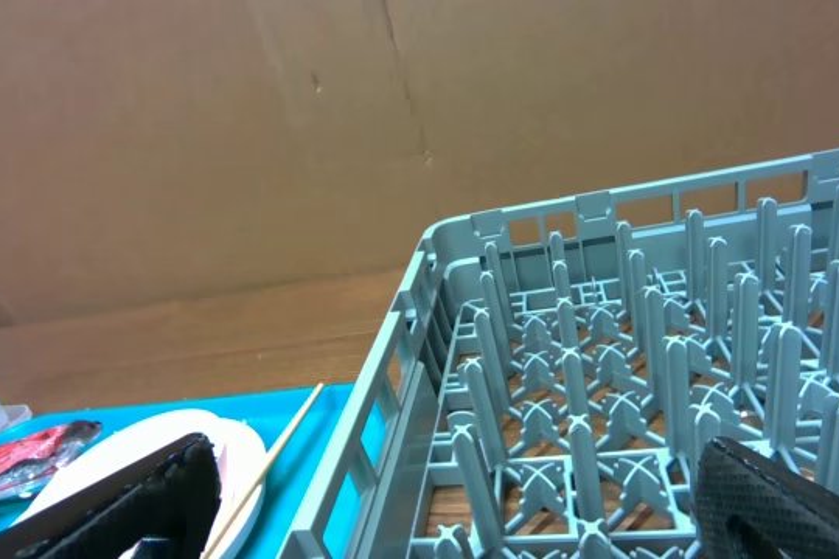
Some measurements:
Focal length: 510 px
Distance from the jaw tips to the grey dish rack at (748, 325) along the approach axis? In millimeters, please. 193 millimeters ahead.
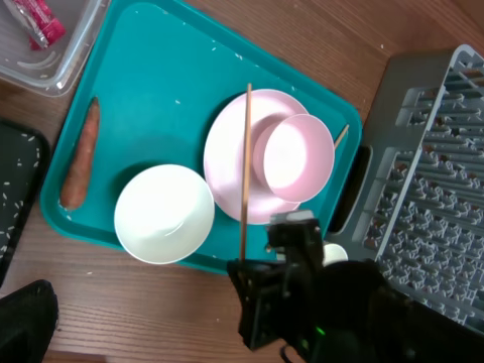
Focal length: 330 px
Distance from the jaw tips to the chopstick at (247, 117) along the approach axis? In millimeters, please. 358 millimeters ahead.
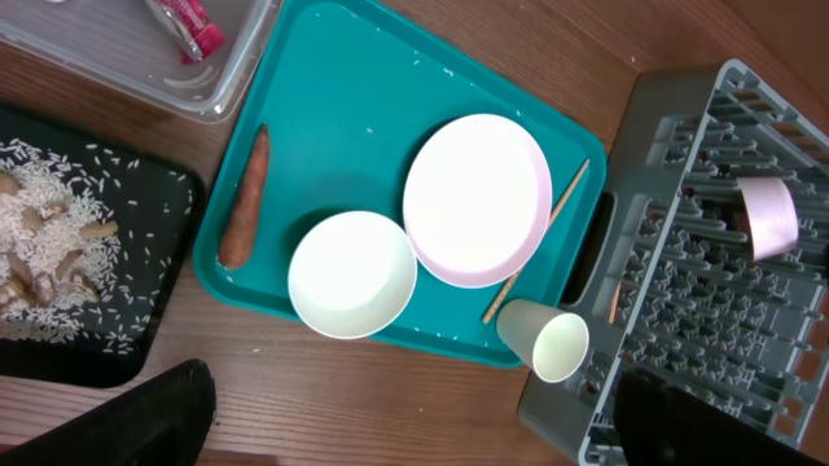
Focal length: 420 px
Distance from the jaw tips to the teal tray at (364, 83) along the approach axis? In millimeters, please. 351 millimeters ahead.
